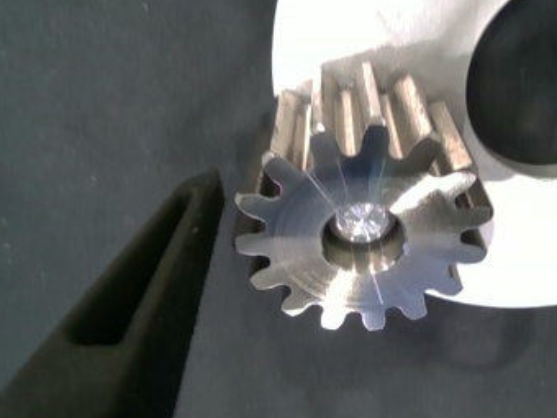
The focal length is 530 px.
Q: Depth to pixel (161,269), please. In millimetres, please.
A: 94
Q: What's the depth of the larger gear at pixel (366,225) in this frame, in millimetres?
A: 110
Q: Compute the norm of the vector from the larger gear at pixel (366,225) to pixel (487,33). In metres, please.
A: 0.057
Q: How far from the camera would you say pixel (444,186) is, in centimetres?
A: 9.8
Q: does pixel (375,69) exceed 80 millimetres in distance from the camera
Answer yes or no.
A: Yes
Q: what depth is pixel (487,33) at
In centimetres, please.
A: 12.2
